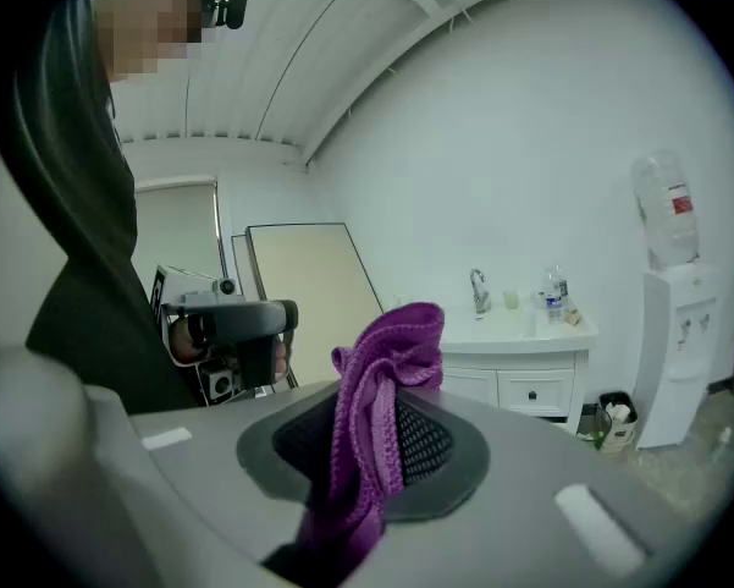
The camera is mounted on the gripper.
Q1. How far is point (385, 364) from where the picture was taken, in cm?
A1. 9.8 cm

Q2. From point (404, 361), how far is point (503, 401), in cm?
A2. 84.9 cm

Q3. How far off is point (365, 390) from whoever took this picture, in cm?
A3. 9.3 cm

Q4. From this vantage point, how far off is point (404, 361), in cm?
A4. 10.4 cm

Q5. Range to point (519, 165), in cm?
A5. 67.0 cm

